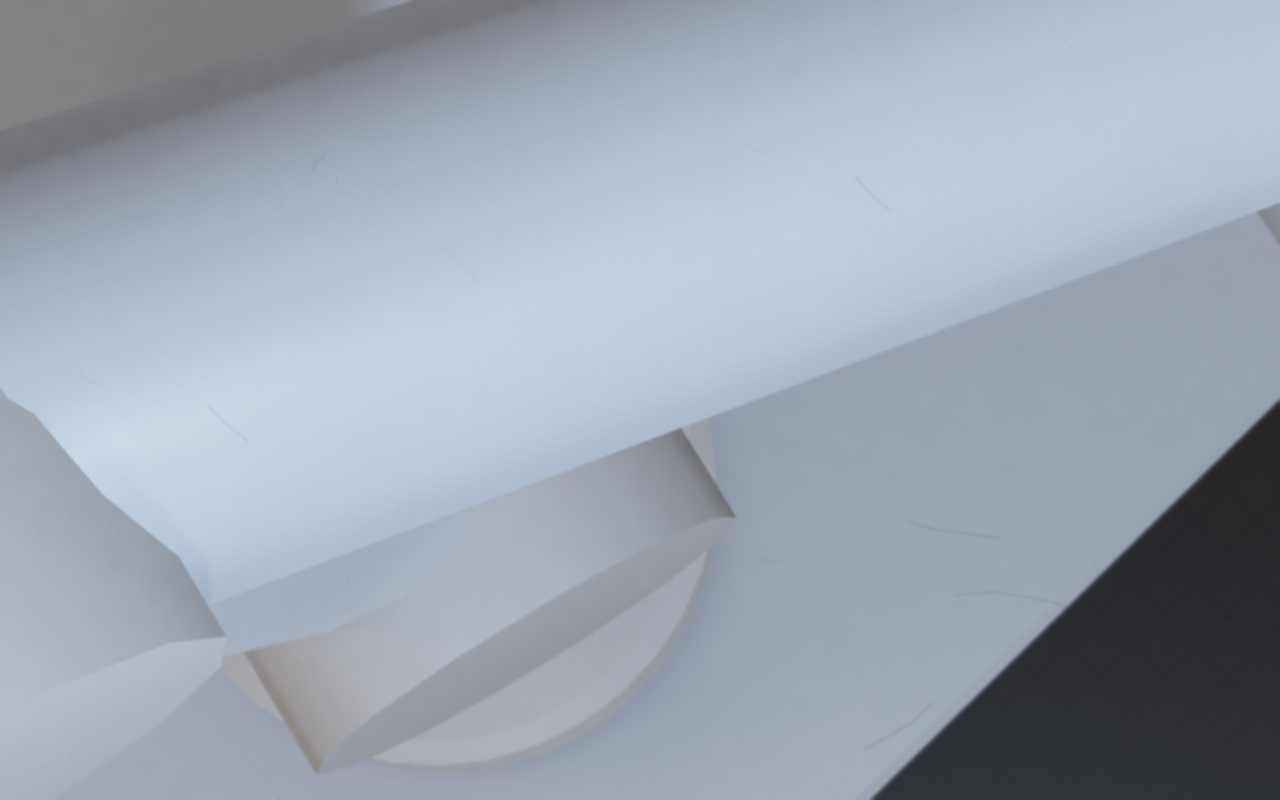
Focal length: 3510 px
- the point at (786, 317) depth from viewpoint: 42.8 centimetres
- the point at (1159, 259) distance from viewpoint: 69.3 centimetres
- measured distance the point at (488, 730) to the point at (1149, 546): 80.0 centimetres
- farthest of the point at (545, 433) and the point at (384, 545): The point at (384, 545)
